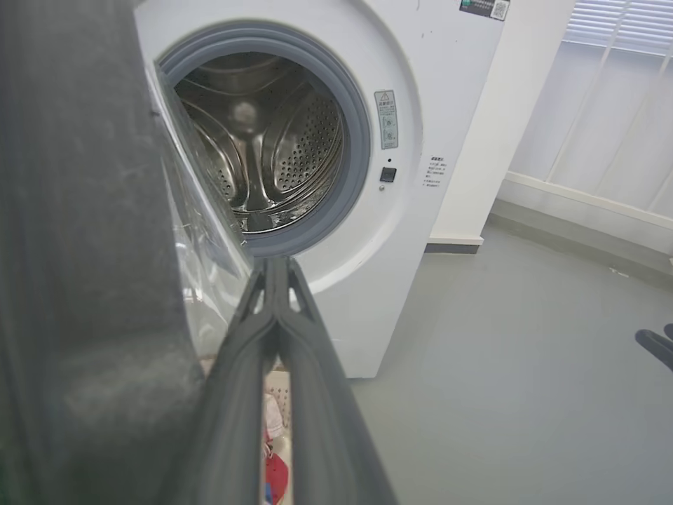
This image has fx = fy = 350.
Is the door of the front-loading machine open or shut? Open
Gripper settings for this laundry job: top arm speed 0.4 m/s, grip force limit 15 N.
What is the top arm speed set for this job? 0.4 m/s
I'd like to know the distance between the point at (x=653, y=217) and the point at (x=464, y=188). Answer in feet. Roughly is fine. About 3 ft.
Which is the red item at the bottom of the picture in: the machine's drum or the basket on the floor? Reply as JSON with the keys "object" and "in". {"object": "red item", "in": "basket"}
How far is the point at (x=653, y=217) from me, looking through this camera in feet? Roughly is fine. About 5 ft.
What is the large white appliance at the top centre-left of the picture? It is a front-loading washing machine or dryer.
